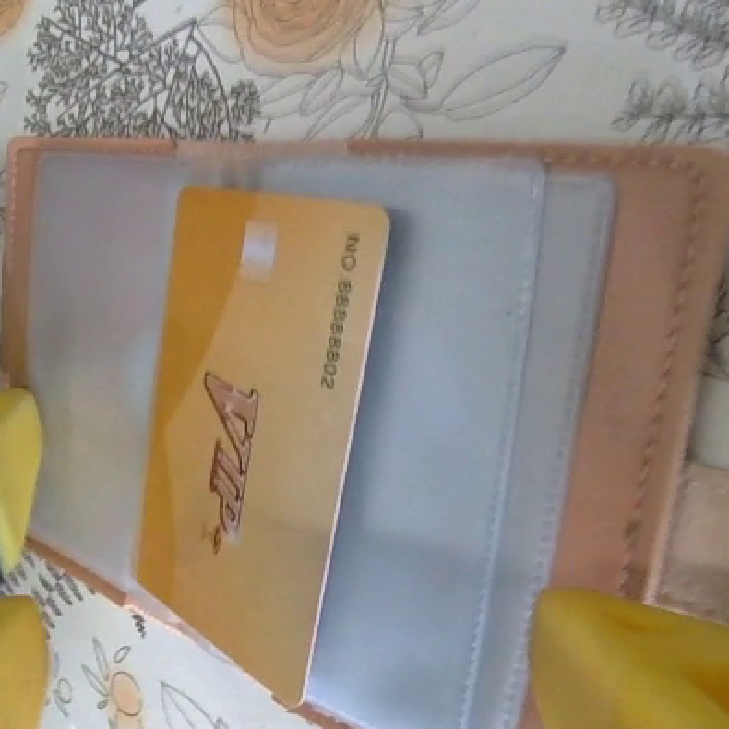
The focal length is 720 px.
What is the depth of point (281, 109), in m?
0.141
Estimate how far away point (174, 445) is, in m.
0.148
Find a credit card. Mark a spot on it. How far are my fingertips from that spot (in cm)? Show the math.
Where the fingertips would meet: at (289, 628), depth: about 9.3 cm
Credit card: at (257, 447), depth: about 13.0 cm
Forward = object depth - fingertip depth = 13.0 - 9.3 = 3.7 cm
Right of the fingertips: about -0.5 cm
Down from the fingertips: about -1.9 cm
Total distance = sqrt(forward^2 + right^2 + down^2) = sqrt(3.7^2 + (-0.5)^2 + (-1.9)^2) = 4.2 cm
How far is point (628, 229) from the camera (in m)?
0.103
